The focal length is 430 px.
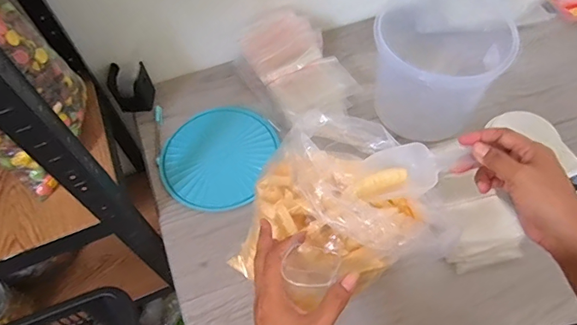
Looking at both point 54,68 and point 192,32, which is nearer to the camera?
point 54,68

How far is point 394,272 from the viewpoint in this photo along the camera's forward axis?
2.173 feet

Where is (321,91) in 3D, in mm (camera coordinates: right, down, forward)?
(58, -127, 779)

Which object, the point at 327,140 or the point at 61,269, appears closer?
the point at 327,140

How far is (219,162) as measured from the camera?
77.7 centimetres

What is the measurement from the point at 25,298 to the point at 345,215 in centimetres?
76.9

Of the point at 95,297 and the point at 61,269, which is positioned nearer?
the point at 95,297

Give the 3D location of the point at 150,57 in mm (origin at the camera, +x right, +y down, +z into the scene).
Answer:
(-265, -201, 834)

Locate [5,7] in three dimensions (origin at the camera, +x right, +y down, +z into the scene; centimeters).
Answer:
(-33.4, -18.3, 51.2)

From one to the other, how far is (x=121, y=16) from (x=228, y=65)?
21.7 cm

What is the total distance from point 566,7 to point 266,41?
0.660 metres

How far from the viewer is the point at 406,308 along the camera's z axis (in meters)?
0.641

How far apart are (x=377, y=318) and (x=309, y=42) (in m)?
0.493

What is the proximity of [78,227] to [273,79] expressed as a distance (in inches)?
16.10

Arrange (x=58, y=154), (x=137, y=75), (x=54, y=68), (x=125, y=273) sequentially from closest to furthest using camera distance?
(x=58, y=154) → (x=54, y=68) → (x=137, y=75) → (x=125, y=273)

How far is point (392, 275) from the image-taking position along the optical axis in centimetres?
66.0

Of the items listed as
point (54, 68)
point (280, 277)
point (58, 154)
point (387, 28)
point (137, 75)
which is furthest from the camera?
point (387, 28)

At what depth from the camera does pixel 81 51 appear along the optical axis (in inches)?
30.56

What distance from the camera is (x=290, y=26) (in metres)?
0.792

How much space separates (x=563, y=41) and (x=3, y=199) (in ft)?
3.549

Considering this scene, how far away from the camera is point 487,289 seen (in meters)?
0.649

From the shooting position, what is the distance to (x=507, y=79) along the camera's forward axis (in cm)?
86.5

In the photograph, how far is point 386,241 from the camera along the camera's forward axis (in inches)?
16.43
